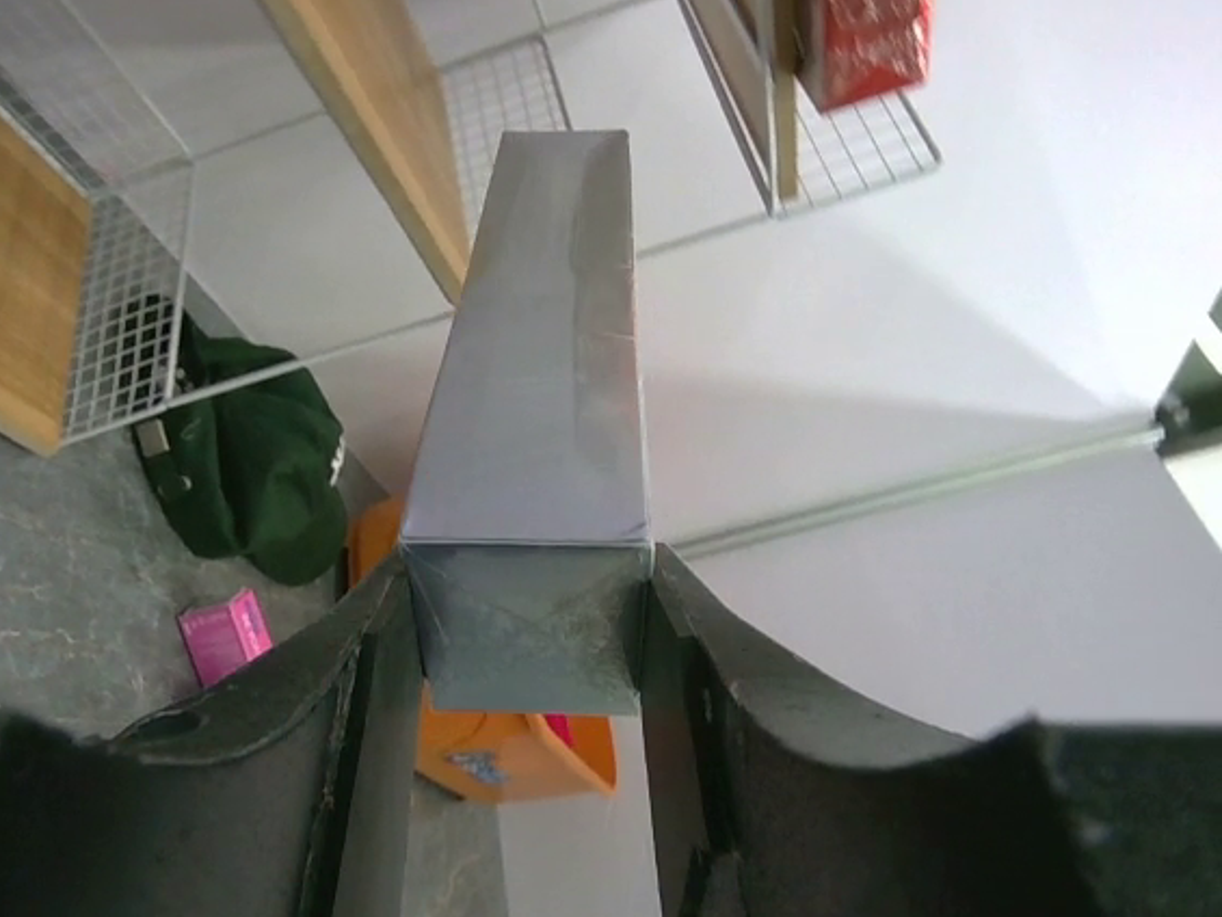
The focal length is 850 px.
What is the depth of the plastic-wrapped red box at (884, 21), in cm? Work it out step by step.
Physical size ≈ 4.5 cm
Edge pixels: (799, 21), (931, 21)
Apparent size = 931 − 799 = 132 px
Depth = focal length × physical size / apparent size = 850 × 4.5 / 132 = 29.0 cm
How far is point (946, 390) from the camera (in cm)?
98.8
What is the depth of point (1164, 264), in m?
0.86
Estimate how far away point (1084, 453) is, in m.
1.10
